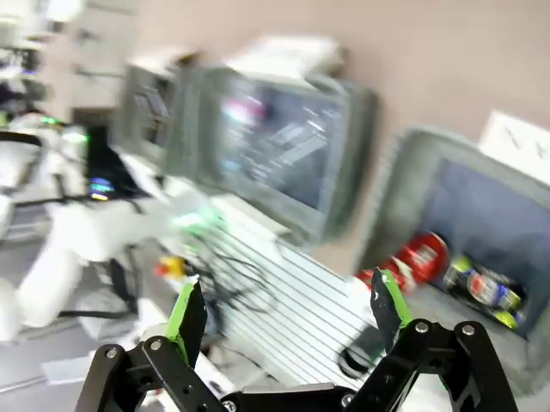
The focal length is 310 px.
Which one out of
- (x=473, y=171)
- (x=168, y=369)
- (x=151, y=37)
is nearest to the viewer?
(x=168, y=369)

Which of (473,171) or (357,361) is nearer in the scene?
(473,171)

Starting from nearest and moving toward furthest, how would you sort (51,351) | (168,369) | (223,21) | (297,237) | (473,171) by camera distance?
1. (168,369)
2. (473,171)
3. (297,237)
4. (223,21)
5. (51,351)

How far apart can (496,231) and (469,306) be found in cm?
10.2

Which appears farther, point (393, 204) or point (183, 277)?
point (183, 277)

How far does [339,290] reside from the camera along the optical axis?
650mm

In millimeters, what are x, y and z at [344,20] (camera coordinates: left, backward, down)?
(-103, -400, -284)

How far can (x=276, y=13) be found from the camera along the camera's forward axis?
1.541ft

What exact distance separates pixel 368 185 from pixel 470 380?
37.4 centimetres

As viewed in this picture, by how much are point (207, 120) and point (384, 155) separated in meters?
0.309

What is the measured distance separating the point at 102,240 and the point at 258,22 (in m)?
0.586

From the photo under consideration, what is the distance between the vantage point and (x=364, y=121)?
1.228 feet

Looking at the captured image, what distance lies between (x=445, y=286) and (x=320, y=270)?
357mm

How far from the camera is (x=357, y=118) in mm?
351

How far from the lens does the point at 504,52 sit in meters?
0.274

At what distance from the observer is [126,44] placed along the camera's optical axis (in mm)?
2394

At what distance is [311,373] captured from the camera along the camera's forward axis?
74.1cm

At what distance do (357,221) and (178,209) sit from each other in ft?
1.827

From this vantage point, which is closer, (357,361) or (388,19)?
(388,19)

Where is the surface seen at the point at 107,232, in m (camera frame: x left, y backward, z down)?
(0.403, -0.685, 0.051)

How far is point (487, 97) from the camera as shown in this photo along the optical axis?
30.3 centimetres

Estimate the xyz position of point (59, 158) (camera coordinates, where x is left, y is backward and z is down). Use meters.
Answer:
(1.277, -1.546, -0.314)

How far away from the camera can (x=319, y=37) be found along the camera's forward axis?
1.419 feet
